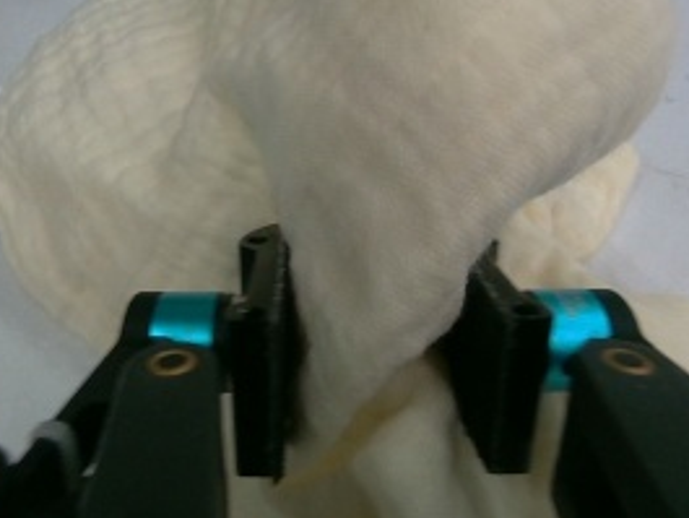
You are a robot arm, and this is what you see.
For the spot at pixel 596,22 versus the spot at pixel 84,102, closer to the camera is the spot at pixel 596,22.
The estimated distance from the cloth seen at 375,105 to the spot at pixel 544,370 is 4.2 cm.
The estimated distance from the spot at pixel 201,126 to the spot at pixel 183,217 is 1.7 cm.
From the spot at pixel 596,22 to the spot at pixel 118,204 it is 8.1 cm.
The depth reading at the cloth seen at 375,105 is 7.6 cm.
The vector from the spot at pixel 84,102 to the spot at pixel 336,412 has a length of 8.2 cm.
